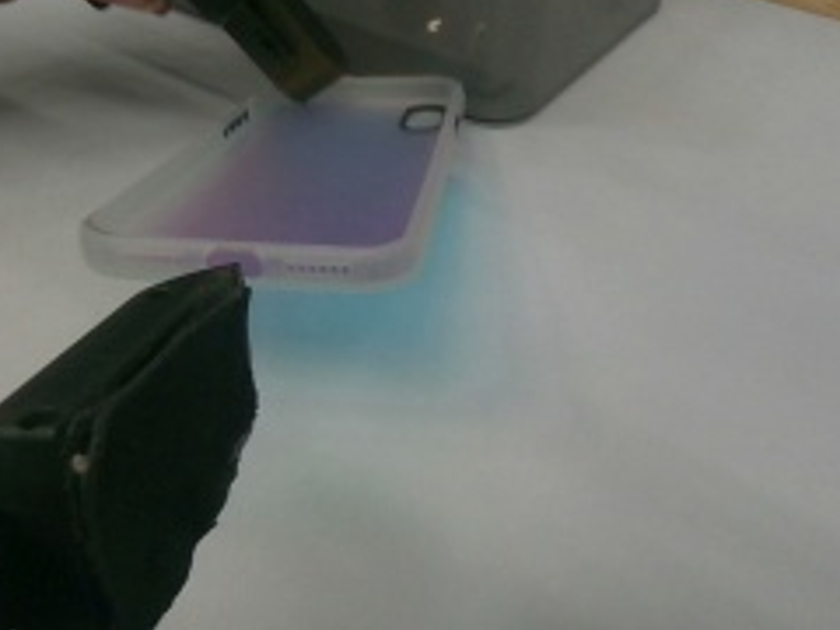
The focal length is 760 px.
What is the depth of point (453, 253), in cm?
24.4
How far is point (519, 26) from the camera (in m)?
0.276
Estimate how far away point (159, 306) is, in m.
0.079
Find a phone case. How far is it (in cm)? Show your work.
Location: (299, 197)
Endpoints: (138, 182), (442, 182)
Size in pixels = 442 - 138 = 304 px
Real size ≈ 9.2 cm
Depth = focal length * real size / size in pixels = 760 * 9.2 / 304 = 23.0 cm
